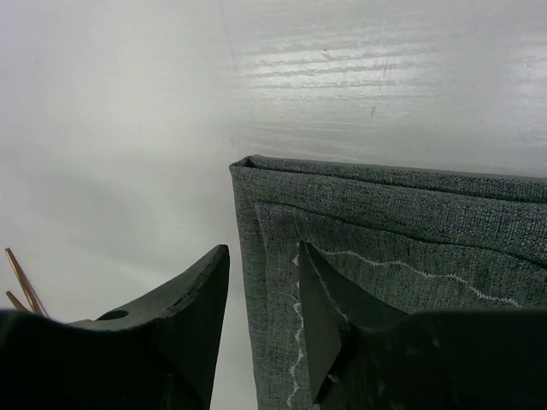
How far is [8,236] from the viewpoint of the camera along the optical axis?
1.262 ft

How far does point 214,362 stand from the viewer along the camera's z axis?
0.096 metres

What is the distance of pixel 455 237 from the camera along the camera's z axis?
13.0 cm

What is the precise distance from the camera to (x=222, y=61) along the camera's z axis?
6.55 inches

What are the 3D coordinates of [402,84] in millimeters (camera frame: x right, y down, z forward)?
(50, -48, 132)

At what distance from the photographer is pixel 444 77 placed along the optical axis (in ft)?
0.407

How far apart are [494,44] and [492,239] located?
0.224ft

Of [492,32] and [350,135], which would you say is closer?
[492,32]

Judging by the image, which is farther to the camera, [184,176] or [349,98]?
[184,176]

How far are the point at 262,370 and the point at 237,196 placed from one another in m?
0.128

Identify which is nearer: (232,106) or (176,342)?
(176,342)

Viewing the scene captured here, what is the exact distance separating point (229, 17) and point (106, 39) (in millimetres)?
90

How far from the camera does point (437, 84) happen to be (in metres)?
0.126

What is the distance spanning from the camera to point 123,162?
0.764ft

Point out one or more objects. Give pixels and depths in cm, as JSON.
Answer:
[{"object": "white tabletop", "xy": [128, 128], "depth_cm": 21.8}, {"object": "folded grey-green cloth napkin", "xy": [410, 222], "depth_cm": 13.6}]

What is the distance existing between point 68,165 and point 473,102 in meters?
0.279

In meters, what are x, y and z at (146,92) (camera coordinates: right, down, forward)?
(-0.076, -0.068, 0.198)

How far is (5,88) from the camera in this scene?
0.888 ft
